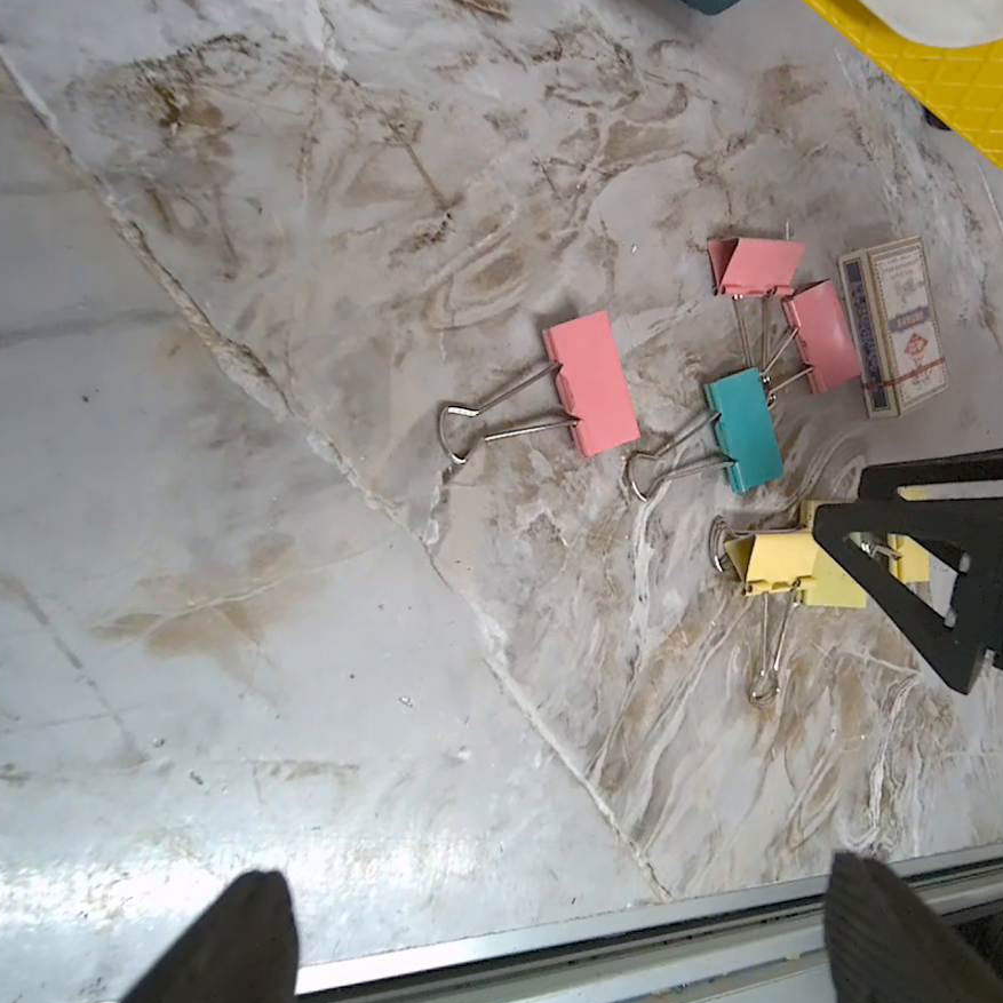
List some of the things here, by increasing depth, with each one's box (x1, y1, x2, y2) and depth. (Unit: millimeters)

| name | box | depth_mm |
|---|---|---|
| pink binder clip | [436, 312, 639, 465] | 303 |
| teal binder clip | [623, 368, 785, 502] | 360 |
| pink binder clip | [708, 239, 805, 298] | 365 |
| pink binder clip | [770, 280, 862, 393] | 399 |
| small rectangular box | [839, 237, 947, 417] | 423 |

